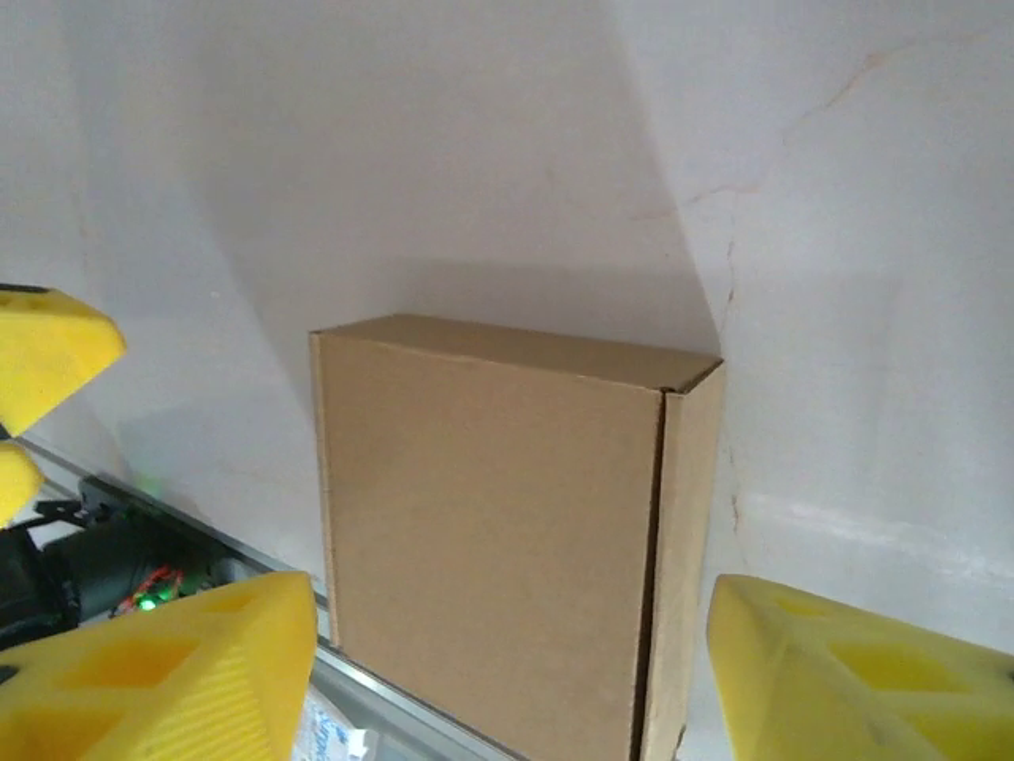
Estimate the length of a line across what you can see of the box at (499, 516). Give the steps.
Actual size: about 15.8 cm
Edges: (475, 729), (521, 332)
Size in the image = sqrt((521 - 475)^2 + (729 - 332)^2) = 400 px
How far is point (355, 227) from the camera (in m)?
0.295
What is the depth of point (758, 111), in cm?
19.0
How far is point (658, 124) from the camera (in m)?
0.208
